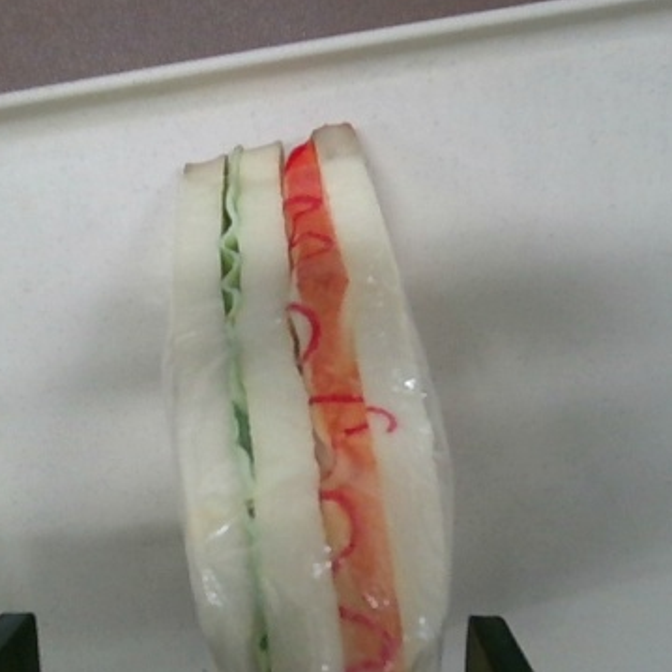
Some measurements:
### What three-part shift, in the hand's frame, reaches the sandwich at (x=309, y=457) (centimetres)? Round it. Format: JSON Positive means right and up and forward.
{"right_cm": 1, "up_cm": 4, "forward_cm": -2}

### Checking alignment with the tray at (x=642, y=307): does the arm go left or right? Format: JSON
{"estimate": "right"}

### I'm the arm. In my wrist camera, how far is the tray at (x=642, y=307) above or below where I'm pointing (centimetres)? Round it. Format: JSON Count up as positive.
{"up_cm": 7}

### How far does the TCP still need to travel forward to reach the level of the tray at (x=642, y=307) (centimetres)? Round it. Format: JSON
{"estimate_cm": 5}

